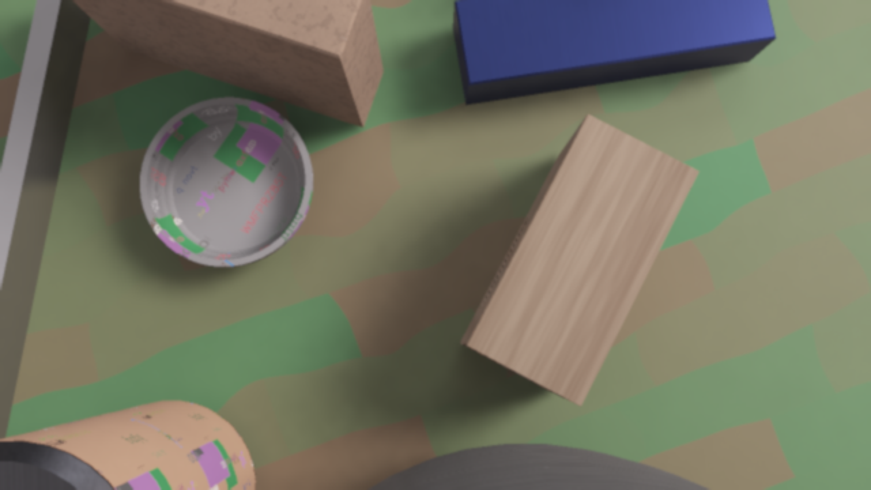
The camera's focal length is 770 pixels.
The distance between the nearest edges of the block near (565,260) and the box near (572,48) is 3 centimetres.
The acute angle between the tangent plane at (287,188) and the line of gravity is 90 deg.
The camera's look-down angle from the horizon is 83 deg.
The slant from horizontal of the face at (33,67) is 0 deg.
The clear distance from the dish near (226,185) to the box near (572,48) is 7 centimetres.
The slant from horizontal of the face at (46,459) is 45 deg.
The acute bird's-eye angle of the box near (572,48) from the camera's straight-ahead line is 79 deg.
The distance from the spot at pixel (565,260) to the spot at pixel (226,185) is 14 centimetres.
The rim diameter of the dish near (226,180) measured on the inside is 6 centimetres.
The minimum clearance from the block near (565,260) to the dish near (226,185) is 7 centimetres.
